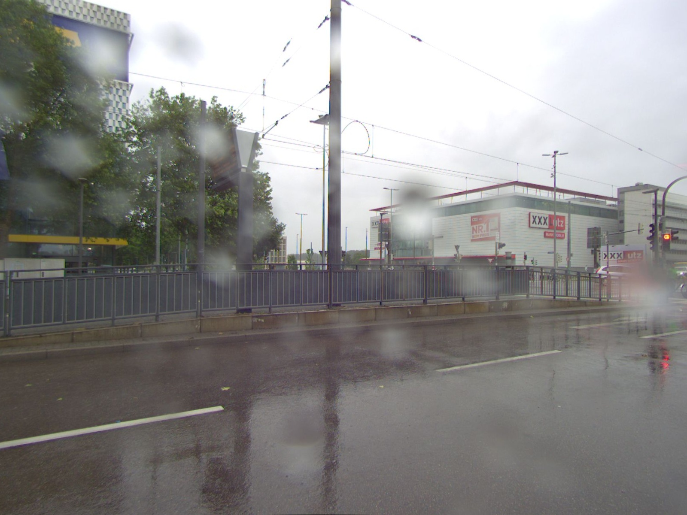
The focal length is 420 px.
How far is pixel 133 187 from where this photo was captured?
32.3m

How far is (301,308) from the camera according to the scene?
875 centimetres

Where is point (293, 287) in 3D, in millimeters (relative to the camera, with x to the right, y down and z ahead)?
(-1038, 597, 8764)

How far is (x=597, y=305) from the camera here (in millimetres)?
14444

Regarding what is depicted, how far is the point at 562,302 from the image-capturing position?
46.3 ft

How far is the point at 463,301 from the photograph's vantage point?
37.7 ft

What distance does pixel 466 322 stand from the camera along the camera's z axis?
10619mm

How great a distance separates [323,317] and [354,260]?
149 centimetres

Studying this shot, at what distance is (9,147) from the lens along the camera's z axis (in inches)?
1346

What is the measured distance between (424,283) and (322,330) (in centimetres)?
352

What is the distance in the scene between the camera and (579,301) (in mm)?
14637

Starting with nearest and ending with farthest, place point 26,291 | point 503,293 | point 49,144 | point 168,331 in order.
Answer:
point 26,291 → point 168,331 → point 503,293 → point 49,144

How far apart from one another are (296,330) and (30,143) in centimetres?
2931

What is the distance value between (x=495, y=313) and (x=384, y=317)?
355cm

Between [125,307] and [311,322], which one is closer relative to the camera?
[125,307]

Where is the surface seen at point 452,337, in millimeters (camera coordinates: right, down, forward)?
(2855, 2016, 11263)

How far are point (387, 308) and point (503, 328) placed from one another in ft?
13.9

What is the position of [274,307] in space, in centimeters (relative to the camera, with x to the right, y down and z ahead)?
(-144, 99, 875)

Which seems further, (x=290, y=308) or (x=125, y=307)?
(x=290, y=308)

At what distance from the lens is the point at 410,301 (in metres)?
10.4

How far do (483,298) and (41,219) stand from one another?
169 ft

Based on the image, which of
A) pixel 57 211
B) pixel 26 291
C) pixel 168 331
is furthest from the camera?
pixel 57 211

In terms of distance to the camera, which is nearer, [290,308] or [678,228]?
[290,308]
